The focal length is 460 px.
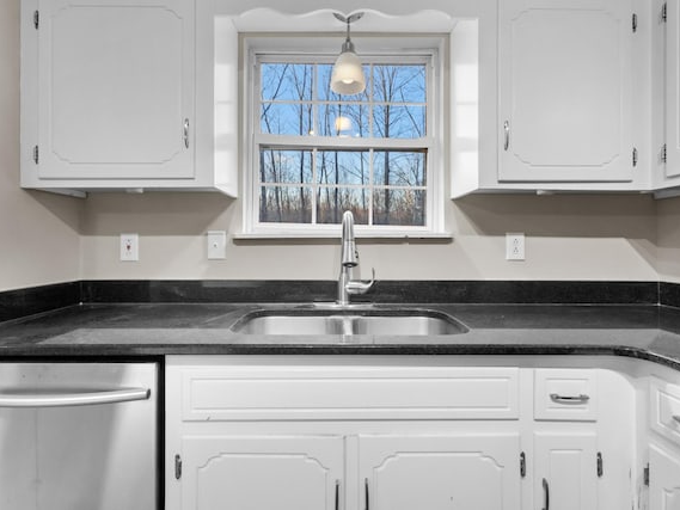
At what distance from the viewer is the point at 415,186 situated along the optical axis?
203cm

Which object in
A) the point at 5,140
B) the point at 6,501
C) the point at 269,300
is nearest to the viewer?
the point at 6,501

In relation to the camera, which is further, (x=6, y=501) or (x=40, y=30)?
(x=40, y=30)

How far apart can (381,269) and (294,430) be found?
876 mm

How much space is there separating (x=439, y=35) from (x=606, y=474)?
1.71 meters

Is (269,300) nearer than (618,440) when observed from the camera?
No

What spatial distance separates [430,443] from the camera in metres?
1.22

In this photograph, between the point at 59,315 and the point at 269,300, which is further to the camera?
the point at 269,300

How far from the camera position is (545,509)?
4.01 feet

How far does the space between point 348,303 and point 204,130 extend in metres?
0.84

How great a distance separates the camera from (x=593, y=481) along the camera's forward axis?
4.00 feet

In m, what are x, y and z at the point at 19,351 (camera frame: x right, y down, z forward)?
(-0.82, 0.25, 1.15)

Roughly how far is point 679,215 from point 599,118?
0.58 meters

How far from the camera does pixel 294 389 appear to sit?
1211 millimetres

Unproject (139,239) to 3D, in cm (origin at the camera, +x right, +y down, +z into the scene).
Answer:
(-84, -7, 190)

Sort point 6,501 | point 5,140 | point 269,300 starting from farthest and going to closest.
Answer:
1. point 269,300
2. point 5,140
3. point 6,501

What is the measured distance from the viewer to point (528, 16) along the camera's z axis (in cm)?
158

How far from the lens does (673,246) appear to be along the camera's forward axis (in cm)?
184

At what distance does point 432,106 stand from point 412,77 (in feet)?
0.54

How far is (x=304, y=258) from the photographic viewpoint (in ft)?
6.32

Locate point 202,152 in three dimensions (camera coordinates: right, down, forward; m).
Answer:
(-0.47, -0.35, 1.55)

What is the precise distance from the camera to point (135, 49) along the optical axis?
153 centimetres

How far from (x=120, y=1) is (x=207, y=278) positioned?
3.42 feet
